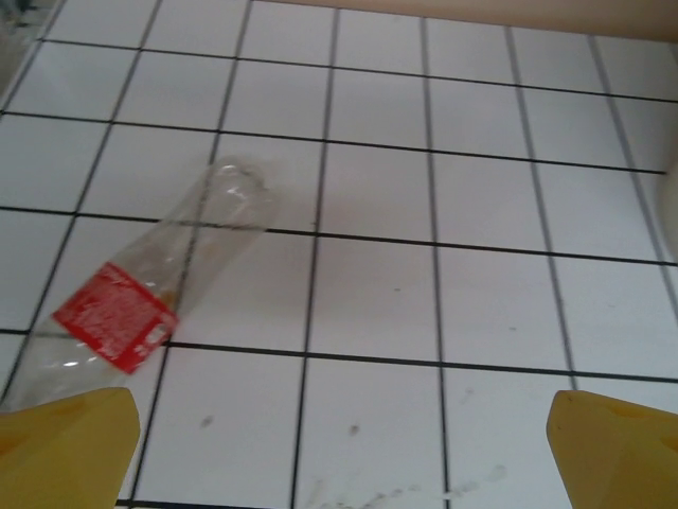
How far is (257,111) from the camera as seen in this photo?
40.4 centimetres

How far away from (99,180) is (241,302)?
17.0cm

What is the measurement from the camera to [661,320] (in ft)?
1.097

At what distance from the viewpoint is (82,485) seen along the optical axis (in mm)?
75

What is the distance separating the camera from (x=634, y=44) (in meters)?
0.485

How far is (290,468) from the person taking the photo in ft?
0.890

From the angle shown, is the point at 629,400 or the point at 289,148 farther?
the point at 289,148

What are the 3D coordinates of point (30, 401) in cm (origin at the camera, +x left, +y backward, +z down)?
(20.6, -27.8, 9.7)

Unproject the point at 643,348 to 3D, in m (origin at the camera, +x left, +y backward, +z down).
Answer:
(-0.239, -0.323, 0.071)

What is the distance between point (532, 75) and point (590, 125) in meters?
0.083

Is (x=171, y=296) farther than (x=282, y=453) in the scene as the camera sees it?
Yes

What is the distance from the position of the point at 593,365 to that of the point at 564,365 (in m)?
0.024

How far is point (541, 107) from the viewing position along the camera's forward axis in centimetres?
43.1

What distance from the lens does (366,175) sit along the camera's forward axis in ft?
1.243

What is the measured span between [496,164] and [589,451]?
35.2 centimetres

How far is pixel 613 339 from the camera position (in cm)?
32.5

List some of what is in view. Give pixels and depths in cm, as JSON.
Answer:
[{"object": "tiles", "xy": [487, 297], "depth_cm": 33.4}]

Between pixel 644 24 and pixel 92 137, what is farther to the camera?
pixel 644 24
